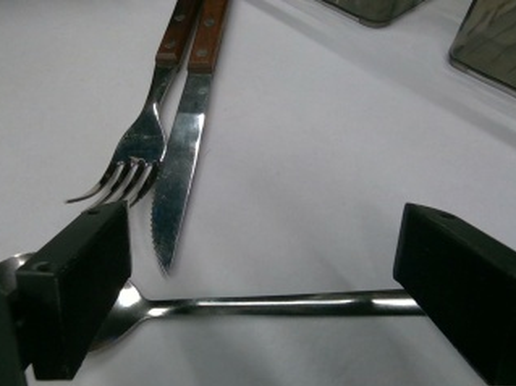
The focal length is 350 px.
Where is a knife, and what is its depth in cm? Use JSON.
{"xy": [173, 180], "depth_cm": 14.4}
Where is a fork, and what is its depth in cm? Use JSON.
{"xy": [128, 175], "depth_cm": 14.9}
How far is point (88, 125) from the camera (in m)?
0.172
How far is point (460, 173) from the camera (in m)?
0.139
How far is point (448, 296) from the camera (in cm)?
7.4
